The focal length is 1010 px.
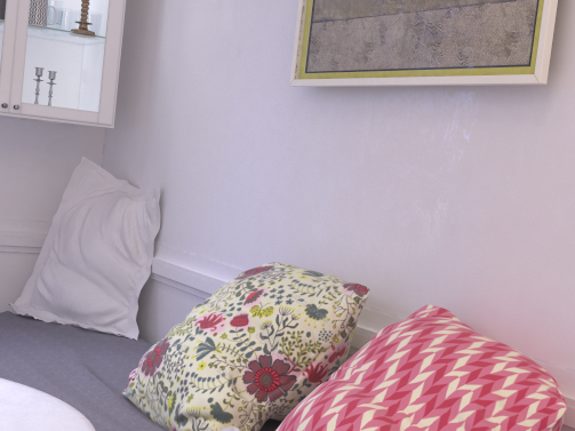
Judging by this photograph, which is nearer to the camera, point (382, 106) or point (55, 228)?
point (382, 106)

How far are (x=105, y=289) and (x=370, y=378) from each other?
1922 mm

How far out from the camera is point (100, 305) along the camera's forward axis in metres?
3.72

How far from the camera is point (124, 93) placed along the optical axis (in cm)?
412

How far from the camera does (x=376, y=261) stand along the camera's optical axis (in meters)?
2.63

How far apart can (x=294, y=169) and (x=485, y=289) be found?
0.88m

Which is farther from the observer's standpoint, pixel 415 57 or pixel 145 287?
pixel 145 287

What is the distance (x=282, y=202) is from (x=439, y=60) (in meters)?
0.82

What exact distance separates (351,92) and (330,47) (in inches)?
5.2

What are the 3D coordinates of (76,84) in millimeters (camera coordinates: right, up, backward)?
(-787, 488, -3767)

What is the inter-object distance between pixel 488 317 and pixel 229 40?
59.9 inches

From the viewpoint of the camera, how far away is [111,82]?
3838 mm

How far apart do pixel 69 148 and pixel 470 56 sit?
231 centimetres

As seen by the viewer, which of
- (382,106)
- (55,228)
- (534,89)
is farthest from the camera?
(55,228)

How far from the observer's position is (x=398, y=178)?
257 cm

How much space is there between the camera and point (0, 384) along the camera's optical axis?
2.19 meters

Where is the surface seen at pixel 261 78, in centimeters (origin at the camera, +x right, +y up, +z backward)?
(-8, 43, -319)

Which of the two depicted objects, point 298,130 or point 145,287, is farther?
point 145,287

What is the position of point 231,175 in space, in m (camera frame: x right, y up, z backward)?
(-0.18, 0.13, -3.31)

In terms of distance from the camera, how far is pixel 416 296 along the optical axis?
2480mm

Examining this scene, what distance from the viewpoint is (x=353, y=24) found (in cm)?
268

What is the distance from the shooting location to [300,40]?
9.49 ft

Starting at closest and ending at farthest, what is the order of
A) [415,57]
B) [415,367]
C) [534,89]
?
[415,367]
[534,89]
[415,57]
